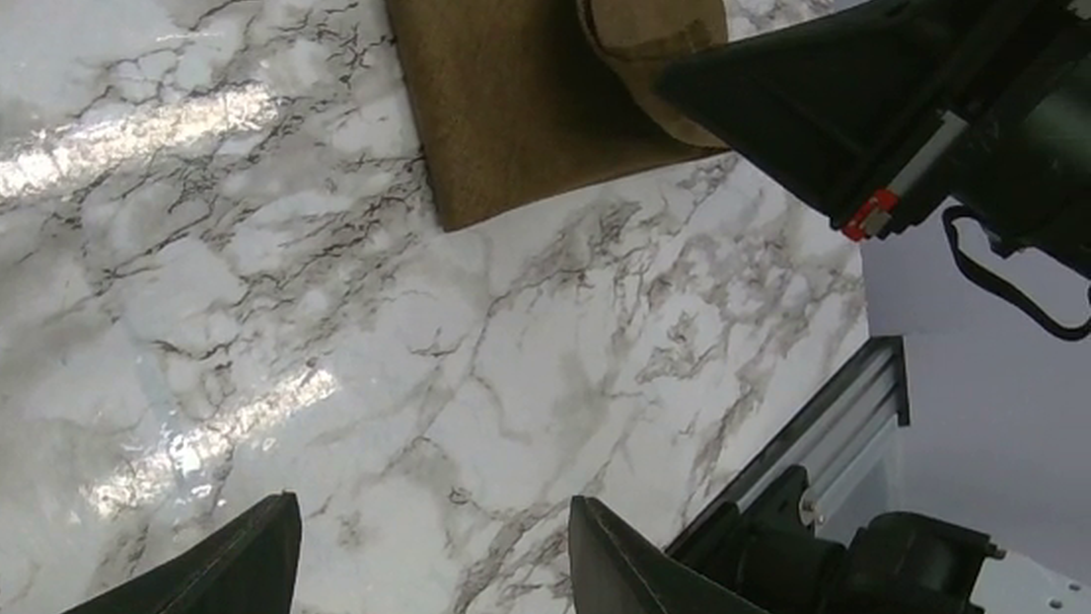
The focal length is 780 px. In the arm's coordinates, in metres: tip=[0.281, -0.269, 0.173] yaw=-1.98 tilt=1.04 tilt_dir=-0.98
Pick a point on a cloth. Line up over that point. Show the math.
Cloth: at (535, 36)
Spot straight below the gripper: (139, 451)
Gap right in the image ~ 0.178 m
Gap up in the image ~ 0.183 m
Image right, in the arm's axes = (cos(yaw), sin(yaw)) = (cos(-1.98), sin(-1.98)) = (-0.398, -0.917)
Image up, in the arm's axes = (-sin(yaw), cos(yaw)) = (0.917, -0.398)
Move = gap right * image right + gap up * image up = 0.178 * (-0.398, -0.917) + 0.183 * (0.917, -0.398) = (0.097, -0.236) m
New position = tip + move = (0.281, -0.269) + (0.097, -0.236) = (0.378, -0.505) m
Length of the move = sqrt(0.097**2 + (-0.236)**2) = 0.255 m
Lined up before the move (within 0.02 m)? 0.255 >= 0.02, so no
